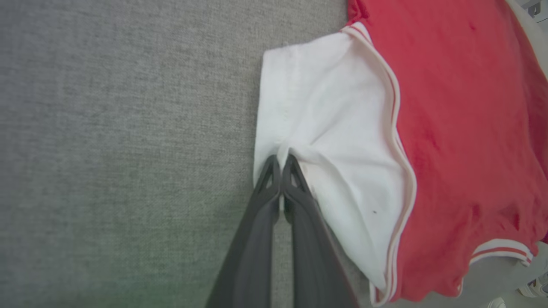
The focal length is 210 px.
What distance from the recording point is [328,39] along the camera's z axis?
0.11 meters

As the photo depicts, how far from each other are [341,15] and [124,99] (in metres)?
0.14

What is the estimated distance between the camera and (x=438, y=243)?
0.450 feet

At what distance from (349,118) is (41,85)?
140 mm

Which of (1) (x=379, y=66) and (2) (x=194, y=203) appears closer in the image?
(2) (x=194, y=203)

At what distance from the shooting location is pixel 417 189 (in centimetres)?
13.7

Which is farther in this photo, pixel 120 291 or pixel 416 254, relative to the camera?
pixel 416 254

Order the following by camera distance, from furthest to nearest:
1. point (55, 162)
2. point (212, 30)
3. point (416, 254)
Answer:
point (416, 254), point (212, 30), point (55, 162)

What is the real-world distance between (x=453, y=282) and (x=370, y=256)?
75 mm

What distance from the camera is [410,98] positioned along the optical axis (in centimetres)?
14.2

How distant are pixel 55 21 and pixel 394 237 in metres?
0.20

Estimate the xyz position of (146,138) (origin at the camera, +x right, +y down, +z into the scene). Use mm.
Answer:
(-54, -3, 89)

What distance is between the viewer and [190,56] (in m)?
0.10

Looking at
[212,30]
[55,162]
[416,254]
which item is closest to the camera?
[55,162]

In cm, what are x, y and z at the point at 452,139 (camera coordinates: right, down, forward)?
(14.0, -0.6, 16.0)

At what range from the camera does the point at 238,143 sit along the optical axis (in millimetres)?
103

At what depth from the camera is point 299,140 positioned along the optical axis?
0.11 metres

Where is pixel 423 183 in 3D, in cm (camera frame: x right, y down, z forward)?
(10.2, 2.5, 14.0)

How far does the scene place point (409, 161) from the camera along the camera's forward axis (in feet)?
0.45

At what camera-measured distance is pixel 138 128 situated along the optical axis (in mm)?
88

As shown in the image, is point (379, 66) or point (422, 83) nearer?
point (379, 66)
